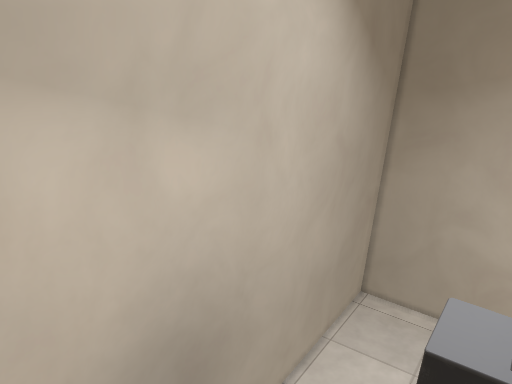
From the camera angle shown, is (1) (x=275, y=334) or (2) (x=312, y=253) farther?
(2) (x=312, y=253)

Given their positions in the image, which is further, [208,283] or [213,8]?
[208,283]

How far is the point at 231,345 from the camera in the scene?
5.494 feet

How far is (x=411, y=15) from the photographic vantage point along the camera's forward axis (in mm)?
2521

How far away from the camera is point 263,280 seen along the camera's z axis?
5.803ft

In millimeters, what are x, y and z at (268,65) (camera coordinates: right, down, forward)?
(37, -378, 1422)

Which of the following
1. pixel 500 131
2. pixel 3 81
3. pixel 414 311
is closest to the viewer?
pixel 3 81

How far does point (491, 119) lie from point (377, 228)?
0.892 m

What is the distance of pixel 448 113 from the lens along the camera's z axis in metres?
2.541

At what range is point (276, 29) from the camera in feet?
4.628

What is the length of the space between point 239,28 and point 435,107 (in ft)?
5.450

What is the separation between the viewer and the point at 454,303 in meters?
0.635

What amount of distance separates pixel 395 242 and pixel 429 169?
0.497m

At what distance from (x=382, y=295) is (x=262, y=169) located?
5.918ft

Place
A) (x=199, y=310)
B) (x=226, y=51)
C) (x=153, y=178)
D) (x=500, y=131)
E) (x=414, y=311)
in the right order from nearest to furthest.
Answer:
(x=153, y=178) → (x=226, y=51) → (x=199, y=310) → (x=500, y=131) → (x=414, y=311)

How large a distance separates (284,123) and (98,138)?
78.6 cm

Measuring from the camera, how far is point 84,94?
88.8cm

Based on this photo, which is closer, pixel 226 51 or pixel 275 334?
pixel 226 51

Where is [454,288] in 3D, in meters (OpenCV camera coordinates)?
(1.148, 0.558, 2.751)

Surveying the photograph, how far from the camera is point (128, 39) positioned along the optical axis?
94.5 cm

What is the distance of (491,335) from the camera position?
1.879 ft

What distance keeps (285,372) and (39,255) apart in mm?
1618

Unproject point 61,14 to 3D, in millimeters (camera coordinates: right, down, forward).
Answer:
(-331, -302, 809)
